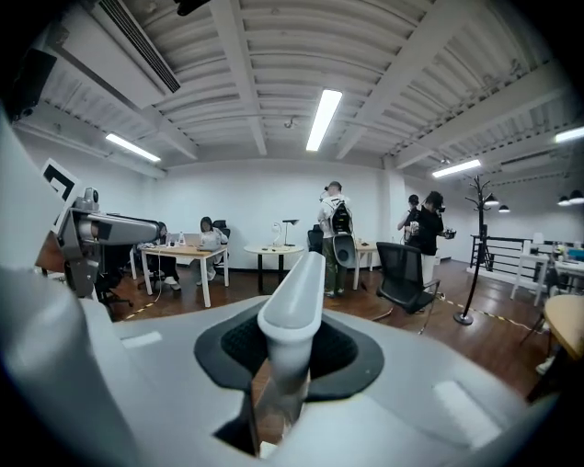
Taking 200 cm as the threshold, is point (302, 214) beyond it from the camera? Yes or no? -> Yes.
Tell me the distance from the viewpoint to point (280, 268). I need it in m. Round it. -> Close to 2.04 m.
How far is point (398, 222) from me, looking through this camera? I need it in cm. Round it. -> Looks like 279 cm.
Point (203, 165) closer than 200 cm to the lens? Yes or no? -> No.
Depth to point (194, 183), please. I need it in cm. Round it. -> Around 273 cm.
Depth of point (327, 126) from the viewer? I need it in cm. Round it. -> 140 cm or so.
